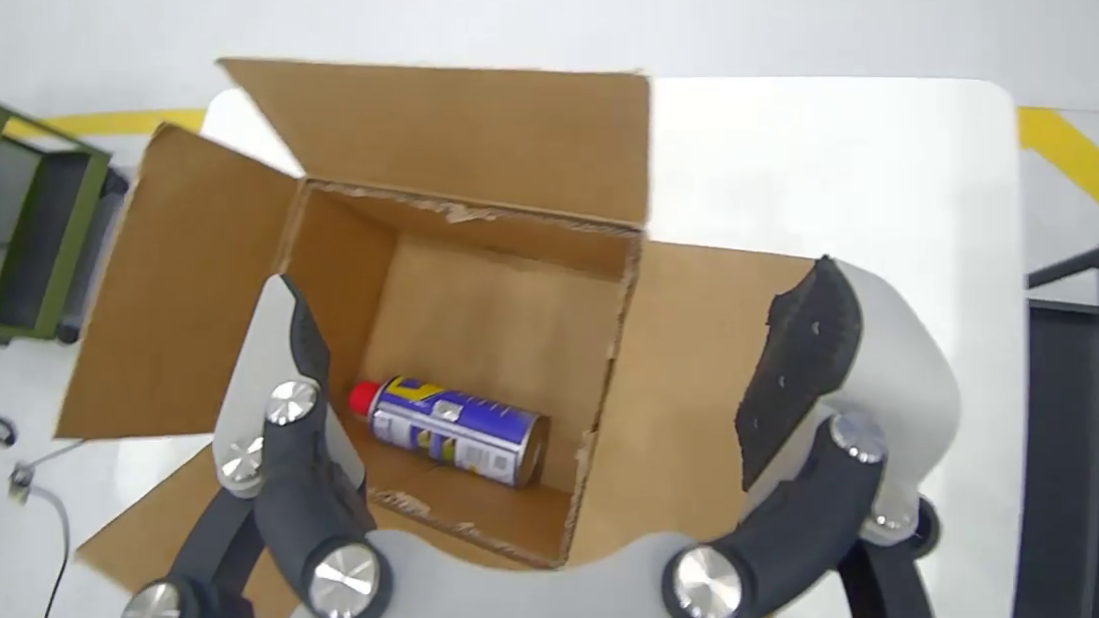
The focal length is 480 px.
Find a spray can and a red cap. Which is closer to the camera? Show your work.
Spray can: pixel (481, 437), depth ≈ 42.3 cm
Red cap: pixel (361, 396), depth ≈ 48.7 cm
Compare the depths: 42.3 < 48.7
Closer: spray can
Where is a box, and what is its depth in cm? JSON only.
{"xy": [593, 323], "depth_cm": 48.3}
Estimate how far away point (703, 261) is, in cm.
30.0
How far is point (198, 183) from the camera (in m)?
0.348
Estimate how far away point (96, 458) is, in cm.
131.7
